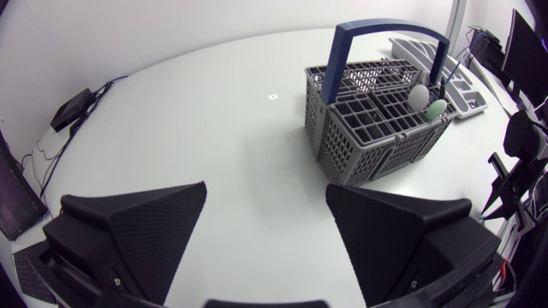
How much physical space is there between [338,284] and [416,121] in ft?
0.74

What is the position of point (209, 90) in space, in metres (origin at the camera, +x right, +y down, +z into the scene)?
(-0.138, -0.120, 0.448)

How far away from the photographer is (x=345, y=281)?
0.18m

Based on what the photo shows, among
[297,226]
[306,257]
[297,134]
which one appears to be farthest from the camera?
[297,134]

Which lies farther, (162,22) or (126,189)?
(162,22)

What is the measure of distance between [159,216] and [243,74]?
462 millimetres

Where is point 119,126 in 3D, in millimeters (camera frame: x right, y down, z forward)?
(-390, -36, 409)

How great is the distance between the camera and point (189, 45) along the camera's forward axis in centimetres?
61.3

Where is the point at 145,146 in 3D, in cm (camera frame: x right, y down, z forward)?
(-25.5, 1.5, 35.4)

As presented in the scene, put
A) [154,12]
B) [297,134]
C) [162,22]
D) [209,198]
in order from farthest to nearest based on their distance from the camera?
[162,22]
[154,12]
[297,134]
[209,198]

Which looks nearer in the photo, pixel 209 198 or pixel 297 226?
pixel 297 226

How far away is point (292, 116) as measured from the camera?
366 mm

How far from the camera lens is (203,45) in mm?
628

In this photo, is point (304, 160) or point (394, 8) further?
point (394, 8)

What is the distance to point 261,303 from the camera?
17.7 cm

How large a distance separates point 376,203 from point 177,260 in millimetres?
88

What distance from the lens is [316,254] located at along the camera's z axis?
21.2 cm

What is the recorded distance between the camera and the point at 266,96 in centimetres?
41.1

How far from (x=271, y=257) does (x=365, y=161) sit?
0.540 ft

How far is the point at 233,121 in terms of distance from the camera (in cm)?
37.2

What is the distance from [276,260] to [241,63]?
1.580ft

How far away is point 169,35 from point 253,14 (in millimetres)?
307

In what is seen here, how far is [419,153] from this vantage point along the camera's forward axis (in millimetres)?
245
